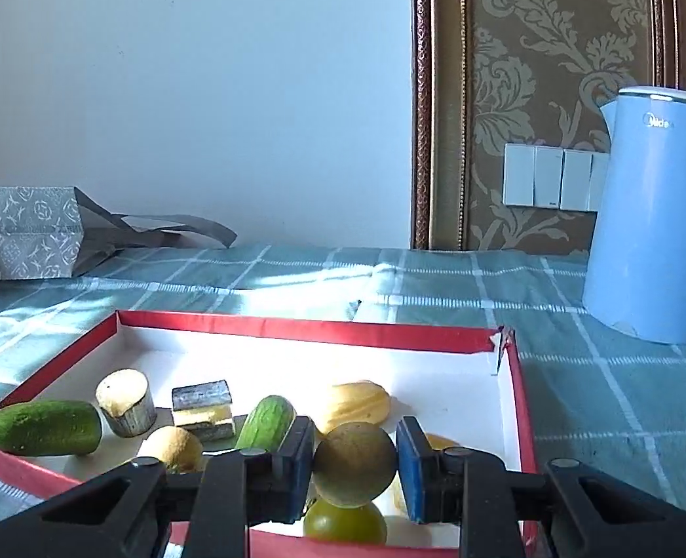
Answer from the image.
From the viewpoint of this photo, the round yellow-green fruit at (356, 463) is 115mm away.
From the viewpoint of this photo, the green tomato at (344, 521) is 186mm away.
From the viewpoint of this photo, pixel (118, 362) is 368mm away.
From the viewpoint of this photo, pixel (643, 375) is 337mm away.
From the viewpoint of this photo, pixel (65, 114) is 816mm away.
From the viewpoint of this photo, pixel (68, 10) is 749mm away.
